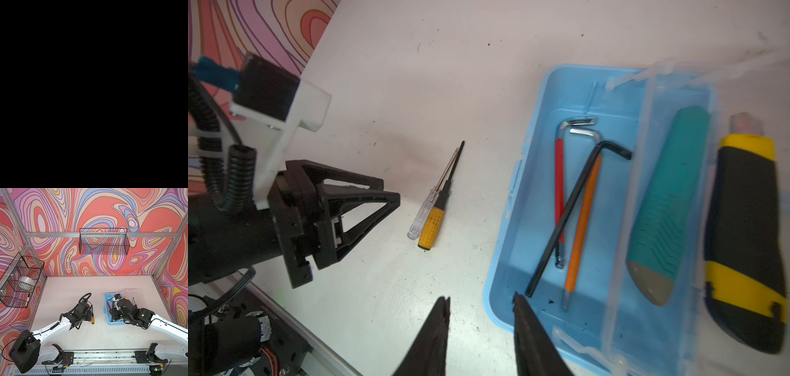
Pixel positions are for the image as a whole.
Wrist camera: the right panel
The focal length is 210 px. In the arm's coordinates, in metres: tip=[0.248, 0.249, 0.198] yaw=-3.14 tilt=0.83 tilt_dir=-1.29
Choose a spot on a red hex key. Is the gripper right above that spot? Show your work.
Red hex key: at (558, 182)
Where the gripper would land: (516, 277)
Error right in the picture ≈ 0.061 m
Error up in the picture ≈ 0.107 m
Picture right, in the arm's axes = (cos(yaw), sin(yaw)) = (cos(-3.14), sin(-3.14)) = (-1.000, -0.002)
Picture up, in the arm's axes = (-sin(yaw), cos(yaw)) = (0.002, -1.000)
Move = error right × picture right + error up × picture up = 0.061 × (-1.000, -0.002) + 0.107 × (0.002, -1.000) = (-0.061, -0.107) m
New position = tip + move = (0.248, 0.249) + (-0.061, -0.107) = (0.187, 0.142) m
Distance to move = √((-0.061)² + (-0.107)²) = 0.123 m
Lined up (within 0.02 m)? 0.123 ≥ 0.02, so no
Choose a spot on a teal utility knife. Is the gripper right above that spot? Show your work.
Teal utility knife: at (666, 201)
Where the gripper would land: (516, 277)
Error right in the picture ≈ 0.129 m
Error up in the picture ≈ 0.059 m
Picture right, in the arm's axes = (cos(yaw), sin(yaw)) = (cos(-3.14), sin(-3.14)) = (-1.000, -0.002)
Picture up, in the arm's axes = (-sin(yaw), cos(yaw)) = (0.002, -1.000)
Move = error right × picture right + error up × picture up = 0.129 × (-1.000, -0.002) + 0.059 × (0.002, -1.000) = (-0.129, -0.059) m
New position = tip + move = (0.248, 0.249) + (-0.129, -0.059) = (0.119, 0.190) m
Distance to move = √((-0.129)² + (-0.059)²) = 0.142 m
Lined up (within 0.02 m)? 0.142 ≥ 0.02, so no
